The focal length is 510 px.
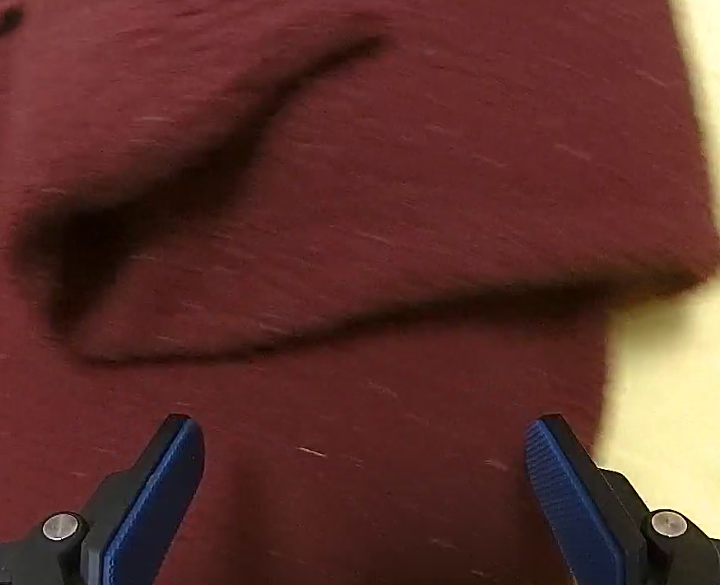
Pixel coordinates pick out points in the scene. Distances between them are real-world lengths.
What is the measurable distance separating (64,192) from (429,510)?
0.14 meters

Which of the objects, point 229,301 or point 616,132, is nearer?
point 616,132

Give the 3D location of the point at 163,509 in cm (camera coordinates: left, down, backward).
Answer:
(4.0, 4.4, -9.1)

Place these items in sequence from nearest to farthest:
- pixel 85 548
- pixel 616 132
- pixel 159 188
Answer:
pixel 85 548
pixel 616 132
pixel 159 188

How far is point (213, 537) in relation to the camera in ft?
0.47

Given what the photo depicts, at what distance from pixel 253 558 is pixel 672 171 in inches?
6.64

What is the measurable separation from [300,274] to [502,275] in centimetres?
5.9

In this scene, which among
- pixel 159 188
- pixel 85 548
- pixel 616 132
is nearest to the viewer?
pixel 85 548

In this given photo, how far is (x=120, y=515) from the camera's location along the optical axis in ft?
0.25

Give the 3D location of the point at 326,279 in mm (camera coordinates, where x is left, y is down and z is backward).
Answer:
(10, -4, -149)

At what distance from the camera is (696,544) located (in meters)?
0.06

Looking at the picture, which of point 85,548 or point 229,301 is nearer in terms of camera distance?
point 85,548

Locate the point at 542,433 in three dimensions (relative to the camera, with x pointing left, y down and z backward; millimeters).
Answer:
(-42, 32, -108)

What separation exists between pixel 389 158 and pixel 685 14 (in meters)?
0.16

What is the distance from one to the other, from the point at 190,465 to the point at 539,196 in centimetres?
11.3

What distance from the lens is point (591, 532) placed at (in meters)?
0.08

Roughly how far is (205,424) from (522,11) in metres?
0.17

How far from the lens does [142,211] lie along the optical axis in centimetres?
15.4

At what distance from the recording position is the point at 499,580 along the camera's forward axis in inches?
5.17

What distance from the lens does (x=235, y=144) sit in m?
0.15

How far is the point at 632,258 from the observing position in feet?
0.39

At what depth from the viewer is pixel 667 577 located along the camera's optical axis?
57 mm

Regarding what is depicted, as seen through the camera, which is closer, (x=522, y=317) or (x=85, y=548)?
(x=85, y=548)
